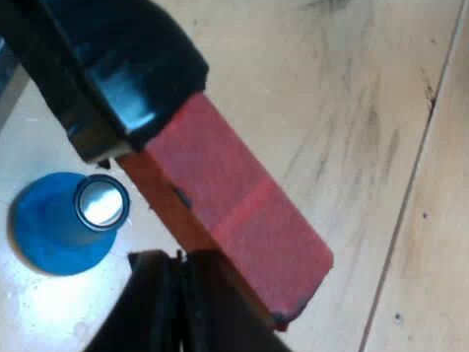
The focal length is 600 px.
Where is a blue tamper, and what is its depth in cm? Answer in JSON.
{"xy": [69, 216], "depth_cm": 24.0}
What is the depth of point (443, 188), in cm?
39.9
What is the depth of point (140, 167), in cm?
12.6
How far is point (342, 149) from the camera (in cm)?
37.5
